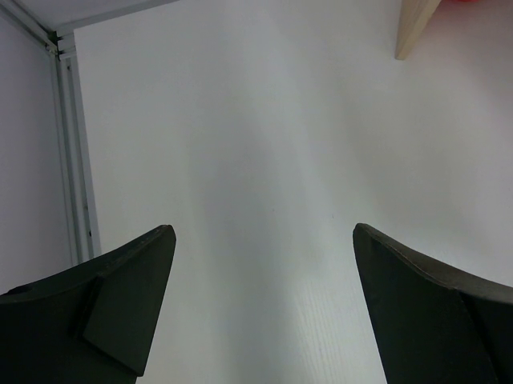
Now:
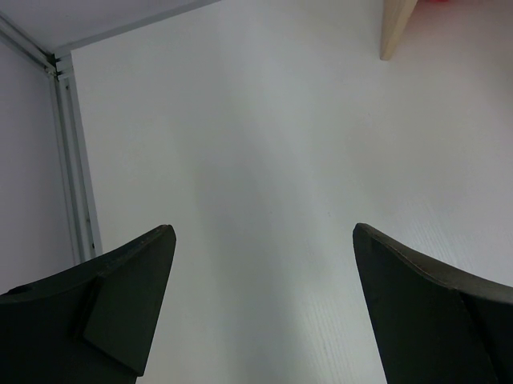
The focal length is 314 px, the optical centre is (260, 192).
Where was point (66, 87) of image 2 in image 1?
[68, 68]
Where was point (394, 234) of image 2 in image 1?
[397, 240]
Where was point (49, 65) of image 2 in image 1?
[50, 43]
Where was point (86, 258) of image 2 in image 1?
[83, 248]
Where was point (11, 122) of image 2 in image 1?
[9, 102]
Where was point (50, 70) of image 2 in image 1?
[52, 48]
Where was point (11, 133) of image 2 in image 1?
[9, 114]
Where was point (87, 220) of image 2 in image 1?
[85, 207]
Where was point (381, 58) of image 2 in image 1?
[396, 57]
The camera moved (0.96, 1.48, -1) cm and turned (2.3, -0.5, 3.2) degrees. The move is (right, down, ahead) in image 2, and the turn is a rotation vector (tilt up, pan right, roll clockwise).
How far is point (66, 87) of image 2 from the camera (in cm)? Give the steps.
Same point in image 1: (68, 68)
Lens distortion: small
With the camera's turn undone = (68, 68) rotated by (-2.3, 0.5, -3.2) degrees = (68, 94)
Parallax in y = 94 − 87 = 7 px, too small to triangulate
Depth ≈ 58.3 cm
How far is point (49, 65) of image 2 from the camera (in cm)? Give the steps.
Same point in image 1: (50, 43)
Lens distortion: small
With the camera's turn undone = (50, 43) rotated by (-2.3, 0.5, -3.2) degrees = (50, 70)
Parallax in y = 70 − 65 = 5 px, too small to triangulate
Depth ≈ 59.5 cm
